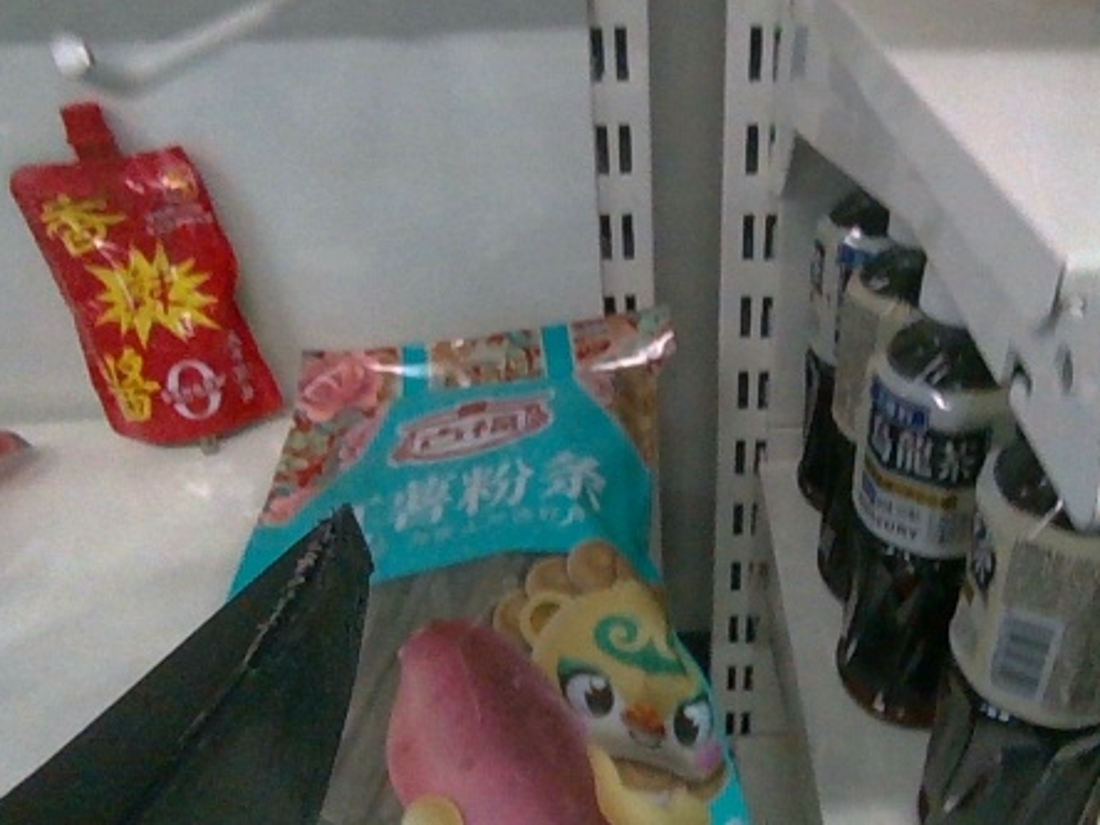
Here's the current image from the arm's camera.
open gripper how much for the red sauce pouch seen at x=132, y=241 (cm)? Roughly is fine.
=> About 9 centimetres.
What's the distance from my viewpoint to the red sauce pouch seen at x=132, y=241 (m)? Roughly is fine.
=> About 0.49 metres.
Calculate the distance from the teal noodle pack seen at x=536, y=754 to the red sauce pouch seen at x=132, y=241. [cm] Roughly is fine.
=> About 34 centimetres.
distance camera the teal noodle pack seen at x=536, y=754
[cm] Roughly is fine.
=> About 31 centimetres.
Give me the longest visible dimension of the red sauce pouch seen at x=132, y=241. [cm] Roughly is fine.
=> About 18 centimetres.
